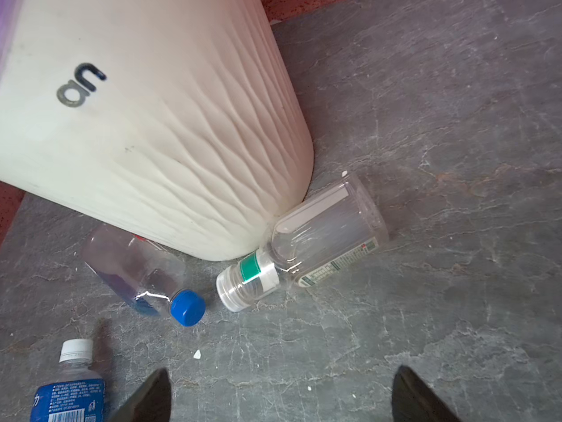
For the fingertips to be even with the white cap at (75,348), the arm must advance 177 millimetres.
Measured against the claw, the blue-capped bottle at (137,268) lies left.
The side offset from the fingertips to the white cap at (75,348) works out to 223 millimetres left.
